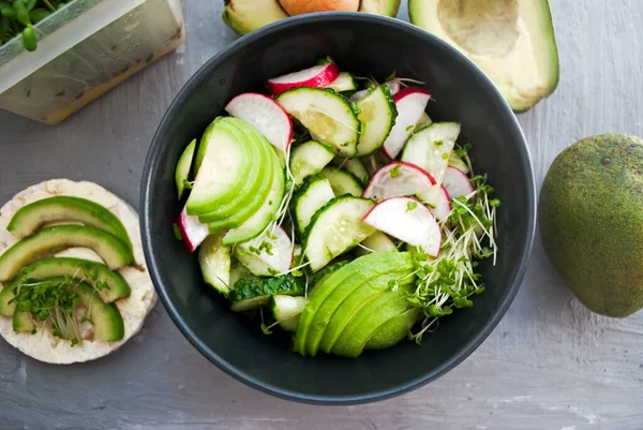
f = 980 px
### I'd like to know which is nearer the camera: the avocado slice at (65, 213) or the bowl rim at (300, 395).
The bowl rim

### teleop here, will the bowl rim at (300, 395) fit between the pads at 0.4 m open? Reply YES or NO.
YES

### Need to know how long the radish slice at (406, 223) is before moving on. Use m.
0.034 m

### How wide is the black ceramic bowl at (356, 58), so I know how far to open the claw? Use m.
0.176 m

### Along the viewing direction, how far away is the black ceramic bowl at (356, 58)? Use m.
0.469 m

